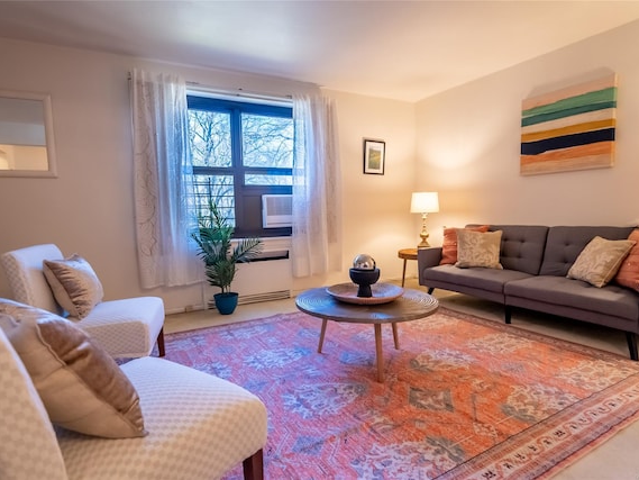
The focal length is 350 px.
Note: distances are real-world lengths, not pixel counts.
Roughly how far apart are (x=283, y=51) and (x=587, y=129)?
2.73m

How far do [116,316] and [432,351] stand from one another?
78.7 inches

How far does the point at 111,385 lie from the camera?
2.82 ft

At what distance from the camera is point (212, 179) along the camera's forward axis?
3567 millimetres

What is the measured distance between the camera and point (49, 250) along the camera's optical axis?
2.20 metres

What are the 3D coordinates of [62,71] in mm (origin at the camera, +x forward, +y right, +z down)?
(2859, -2155, -1410)

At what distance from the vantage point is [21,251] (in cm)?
188

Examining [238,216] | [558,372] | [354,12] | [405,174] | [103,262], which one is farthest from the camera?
[405,174]

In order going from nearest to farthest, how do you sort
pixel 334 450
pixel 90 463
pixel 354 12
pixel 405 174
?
pixel 90 463, pixel 334 450, pixel 354 12, pixel 405 174

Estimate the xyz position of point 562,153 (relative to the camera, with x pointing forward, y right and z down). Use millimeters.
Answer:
(3344, 2210, -792)

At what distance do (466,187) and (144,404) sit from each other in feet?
13.5

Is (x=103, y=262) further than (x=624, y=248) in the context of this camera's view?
Yes

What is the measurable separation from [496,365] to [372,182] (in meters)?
2.83

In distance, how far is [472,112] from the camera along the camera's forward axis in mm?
4142

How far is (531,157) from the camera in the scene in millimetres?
3584

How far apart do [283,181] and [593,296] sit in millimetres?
2930

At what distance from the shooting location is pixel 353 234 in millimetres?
4455

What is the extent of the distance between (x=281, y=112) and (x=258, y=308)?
7.14 ft

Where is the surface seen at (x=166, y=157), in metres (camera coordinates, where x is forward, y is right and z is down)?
(3.19, -1.41, -0.75)

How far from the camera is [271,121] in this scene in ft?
12.9

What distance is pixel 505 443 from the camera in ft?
4.91

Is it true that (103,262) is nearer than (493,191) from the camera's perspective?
Yes

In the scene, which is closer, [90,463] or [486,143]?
[90,463]
